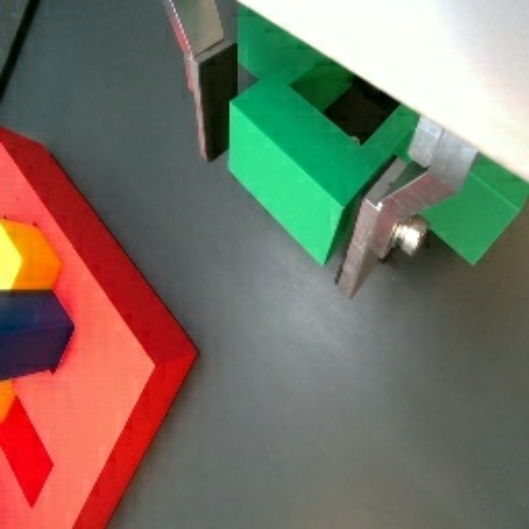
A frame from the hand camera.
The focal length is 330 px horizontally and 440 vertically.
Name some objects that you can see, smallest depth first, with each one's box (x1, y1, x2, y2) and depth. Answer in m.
dark blue block: [0, 291, 74, 380]; 0.200 m
red puzzle board: [0, 128, 196, 529]; 0.206 m
yellow block: [0, 219, 60, 291]; 0.208 m

